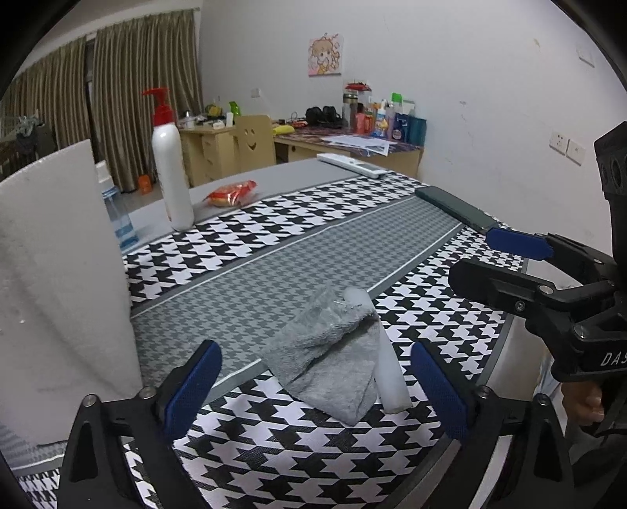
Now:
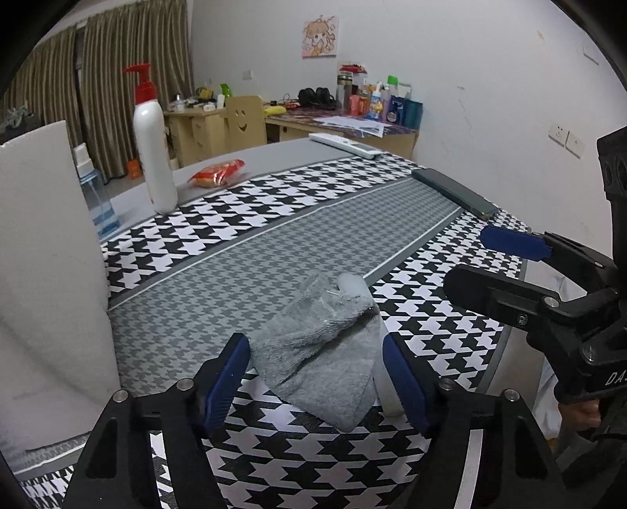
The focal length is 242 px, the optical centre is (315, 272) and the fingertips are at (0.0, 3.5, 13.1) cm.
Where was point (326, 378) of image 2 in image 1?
[333, 377]
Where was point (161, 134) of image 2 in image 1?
[179, 156]
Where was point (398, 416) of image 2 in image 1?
[397, 413]
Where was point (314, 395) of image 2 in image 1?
[322, 392]
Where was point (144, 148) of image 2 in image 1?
[163, 169]
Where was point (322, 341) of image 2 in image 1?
[329, 342]
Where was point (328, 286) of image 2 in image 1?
[335, 297]
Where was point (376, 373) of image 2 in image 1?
[377, 373]
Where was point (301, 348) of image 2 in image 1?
[310, 349]
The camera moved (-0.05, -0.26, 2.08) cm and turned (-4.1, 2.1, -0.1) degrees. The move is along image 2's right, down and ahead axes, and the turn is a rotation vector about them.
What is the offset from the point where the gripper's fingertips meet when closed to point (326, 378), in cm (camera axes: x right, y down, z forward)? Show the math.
Same point in image 1: (333, 377)
Lens distortion: small
With the camera's turn undone = (333, 377) rotated by (4.1, -2.1, 0.1) degrees = (324, 357)
Disparity in y = 357 − 378 = -21 px
Pixels from centre = 357 − 272 = 85 px
Depth = (focal length × move down − pixels from centre × move ahead) / disparity = (242 × (-0.26) − 85 × 2.08) / (-21) = (-62.92 − 176.8) / (-21) = -239.72 / (-21) = 11.4 cm
Right of the camera ≈ 0.6 cm
Down from the camera ≈ 5.3 cm
From the fingertips = (right, down, depth) − fingertips = (0.6, 5.3, 11.4) − (0.0, 3.5, 13.1) = (0.6, 1.8, -1.7) cm
Would the fingertips close on that exact spot? maybe
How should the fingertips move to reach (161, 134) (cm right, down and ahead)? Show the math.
Same point in image 1: (179, 156)
Lens distortion: too large to triangulate
Depth by eye ≈ 19.8 cm
Right of the camera ≈ -17.3 cm
Down from the camera ≈ -15.6 cm
From the fingertips = (right, down, depth) − fingertips = (-17.3, -15.6, 19.8) − (0.0, 3.5, 13.1) = (-17.3, -19.1, 6.7) cm
Would the fingertips close on that exact spot? no
